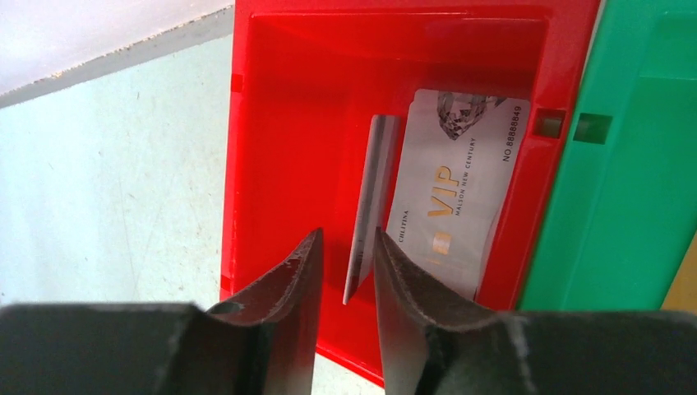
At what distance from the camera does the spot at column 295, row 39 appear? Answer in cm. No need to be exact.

16

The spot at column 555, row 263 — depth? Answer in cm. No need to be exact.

10

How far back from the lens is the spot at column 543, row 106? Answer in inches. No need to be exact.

4

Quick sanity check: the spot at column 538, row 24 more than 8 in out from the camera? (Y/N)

N

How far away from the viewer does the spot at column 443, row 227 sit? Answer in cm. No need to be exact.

18

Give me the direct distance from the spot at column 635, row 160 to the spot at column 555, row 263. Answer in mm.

82

